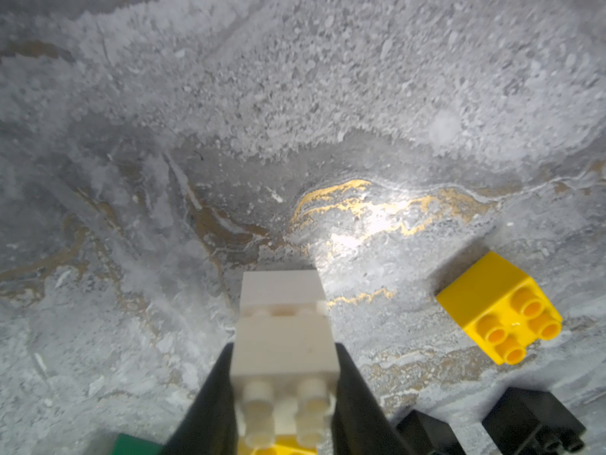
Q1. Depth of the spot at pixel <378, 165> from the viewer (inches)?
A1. 3.7 in

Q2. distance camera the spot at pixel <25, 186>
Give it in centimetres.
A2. 8.1 cm

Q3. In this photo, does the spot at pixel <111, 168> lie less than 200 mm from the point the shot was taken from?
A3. yes

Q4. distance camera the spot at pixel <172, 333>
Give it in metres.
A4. 0.113 m

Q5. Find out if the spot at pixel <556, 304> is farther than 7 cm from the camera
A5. yes

